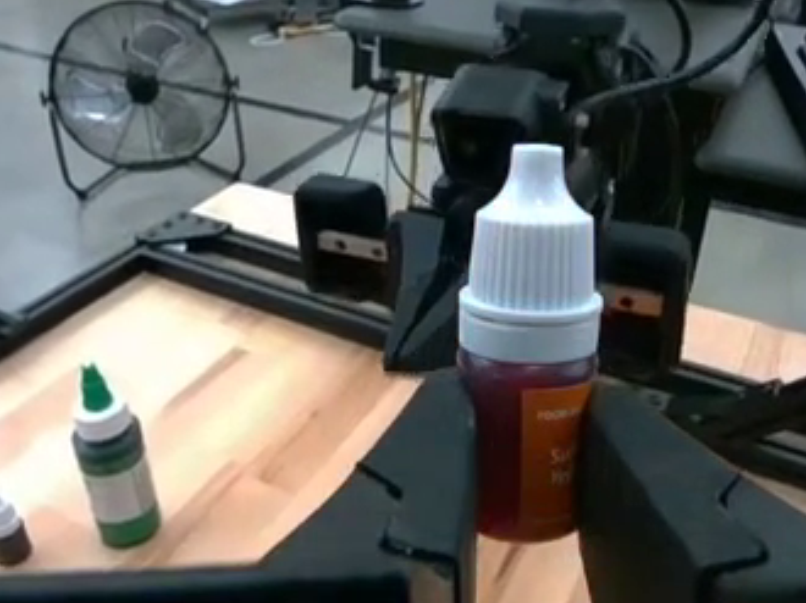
Operator: If a scanner moves across this frame left to right, which of the tiny bottle at column 6, row 533 or the small bottle at column 528, row 296 gets scanned earlier?
Robot: the tiny bottle
Operator: If this photo were flipped vertically, top to bottom, would the tiny bottle at column 6, row 533 be on the right or left side of the small bottle at column 528, row 296?
Robot: left
Operator: If a banner gradually covered the image from the bottom up, which of the tiny bottle at column 6, row 533 or the small bottle at column 528, row 296 would be hidden first?
Robot: the tiny bottle
Operator: After exchanging the positions of the small bottle at column 528, row 296 and the tiny bottle at column 6, row 533, would the camera see the tiny bottle at column 6, row 533 as the nearer of the two?
Robot: yes
Operator: Which is safer from a crop that removes the bottom part of the photo, the small bottle at column 528, row 296 or the tiny bottle at column 6, row 533?
Robot: the small bottle
